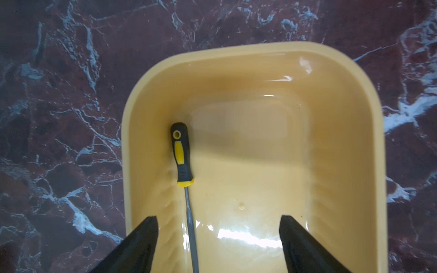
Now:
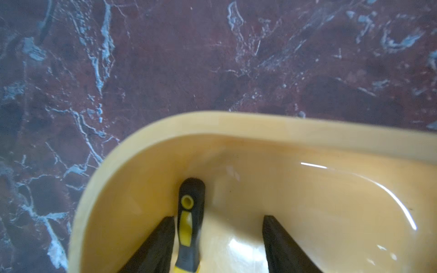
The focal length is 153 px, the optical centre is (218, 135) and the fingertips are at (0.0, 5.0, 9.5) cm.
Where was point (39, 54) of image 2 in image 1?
[37, 74]
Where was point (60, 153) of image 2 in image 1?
[69, 143]
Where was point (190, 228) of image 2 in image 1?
[182, 152]
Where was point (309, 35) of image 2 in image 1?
[221, 24]
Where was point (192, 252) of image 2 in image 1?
[186, 167]
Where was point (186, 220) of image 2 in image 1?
[178, 146]
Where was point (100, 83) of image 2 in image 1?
[93, 83]
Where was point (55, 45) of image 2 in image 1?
[50, 64]
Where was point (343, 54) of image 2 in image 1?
[241, 31]
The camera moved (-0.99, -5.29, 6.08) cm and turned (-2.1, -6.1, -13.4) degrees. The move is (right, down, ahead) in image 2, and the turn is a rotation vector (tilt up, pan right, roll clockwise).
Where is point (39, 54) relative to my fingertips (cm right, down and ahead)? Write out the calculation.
In image 1: (37, 74)
Lens distortion: small
With the camera's turn undone = (37, 74) rotated by (2.1, 6.1, 13.4) degrees = (86, 39)
Disparity in x = 86 − 39 = 47 px
Pixels from centre = 86 − 218 = -132 px
Depth = (focal length × move right − pixels from centre × move ahead) ÷ disparity = (153 × (-0.99) − (-132) × 6.08) ÷ 47 = (-151.47 − (-802.56)) ÷ 47 = 651.09 ÷ 47 = 13.9 cm
Right of the camera ≈ -16.3 cm
Down from the camera ≈ -7.0 cm
From the fingertips = (right, down, depth) − fingertips = (-16.3, -7.0, 13.9) − (0.0, 5.0, 9.5) = (-16.3, -12.0, 4.4) cm
Between the fingers? no
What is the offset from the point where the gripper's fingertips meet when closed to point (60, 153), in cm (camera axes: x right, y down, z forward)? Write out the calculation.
In image 1: (69, 143)
Lens distortion: small
With the camera's turn undone = (69, 143) rotated by (2.1, 6.1, 13.4) degrees = (100, 107)
Disparity in y = 107 − 153 = -46 px
Pixels from centre = 107 − 135 = -28 px
Depth = (focal length × move down − pixels from centre × move ahead) ÷ disparity = (153 × (-5.29) − (-28) × 6.08) ÷ (-46) = (-809.37 − (-170.24)) ÷ (-46) = -639.13 ÷ (-46) = 13.9 cm
Right of the camera = (x − centre x) × depth ÷ focal length = (60 − 218) × 13.9 ÷ 153 = -14.4 cm
Down from the camera = (y − centre y) × depth ÷ focal length = (153 − 135) × 13.9 ÷ 153 = 1.6 cm
From the fingertips = (right, down, depth) − fingertips = (-14.4, 1.6, 13.9) − (0.0, 5.0, 9.5) = (-14.4, -3.4, 4.4) cm
Between the fingers? no
